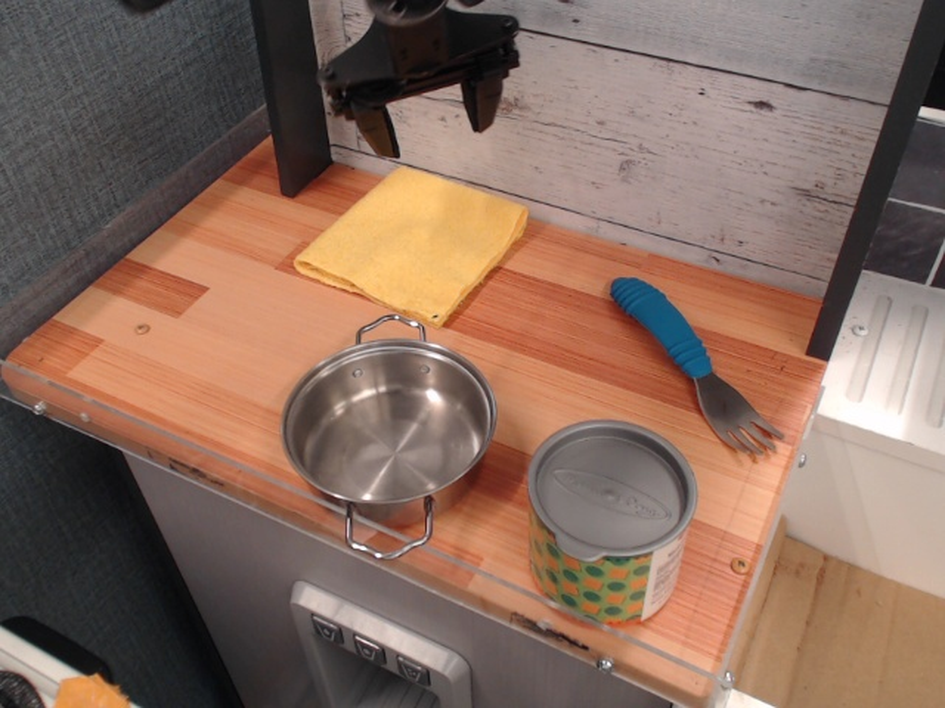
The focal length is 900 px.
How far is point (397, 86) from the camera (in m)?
0.461
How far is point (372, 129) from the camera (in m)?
0.470
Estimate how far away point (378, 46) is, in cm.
44.8
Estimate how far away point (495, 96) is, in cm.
47.5
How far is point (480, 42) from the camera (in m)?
0.447
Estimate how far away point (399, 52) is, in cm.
42.5
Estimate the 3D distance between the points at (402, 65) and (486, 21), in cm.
5.2
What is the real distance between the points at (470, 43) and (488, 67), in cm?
1.7
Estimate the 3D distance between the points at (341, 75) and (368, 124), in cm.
3.1
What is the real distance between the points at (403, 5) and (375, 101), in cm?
6.8
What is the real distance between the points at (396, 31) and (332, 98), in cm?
6.2
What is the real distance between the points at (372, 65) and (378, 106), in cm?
2.1
